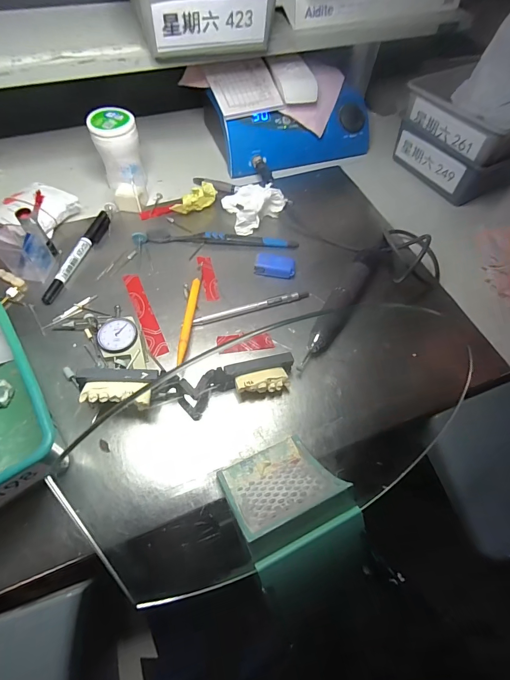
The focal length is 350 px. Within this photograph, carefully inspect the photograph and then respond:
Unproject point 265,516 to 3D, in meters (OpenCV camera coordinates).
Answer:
(0.007, 0.115, 0.230)

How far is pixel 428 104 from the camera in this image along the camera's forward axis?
0.461 meters

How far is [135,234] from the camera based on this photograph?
0.412 metres

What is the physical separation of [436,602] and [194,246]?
0.453m

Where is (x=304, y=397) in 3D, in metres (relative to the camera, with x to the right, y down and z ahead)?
(0.046, 0.054, 0.328)

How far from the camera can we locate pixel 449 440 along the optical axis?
34.0 centimetres

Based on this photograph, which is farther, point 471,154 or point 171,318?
point 471,154

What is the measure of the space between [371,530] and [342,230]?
0.357 meters

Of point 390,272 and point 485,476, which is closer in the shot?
point 485,476

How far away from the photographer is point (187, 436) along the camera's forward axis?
1.006 ft

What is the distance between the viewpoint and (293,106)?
47.1cm

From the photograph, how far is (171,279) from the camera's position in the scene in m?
0.395

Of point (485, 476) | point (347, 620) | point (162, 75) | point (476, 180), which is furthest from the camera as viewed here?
point (162, 75)

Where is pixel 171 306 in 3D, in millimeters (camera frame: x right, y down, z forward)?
(-90, -36, 376)

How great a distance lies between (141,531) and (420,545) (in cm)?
28.5

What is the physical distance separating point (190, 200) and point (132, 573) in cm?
42.1

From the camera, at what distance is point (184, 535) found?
1.250 feet

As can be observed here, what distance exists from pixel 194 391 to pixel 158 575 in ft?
0.739

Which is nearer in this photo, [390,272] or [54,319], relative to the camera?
[54,319]

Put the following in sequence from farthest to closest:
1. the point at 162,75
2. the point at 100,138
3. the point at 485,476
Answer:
the point at 162,75
the point at 100,138
the point at 485,476

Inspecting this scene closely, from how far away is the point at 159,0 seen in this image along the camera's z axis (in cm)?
33.6

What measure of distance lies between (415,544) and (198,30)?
1.921 ft

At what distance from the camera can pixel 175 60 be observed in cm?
39.9
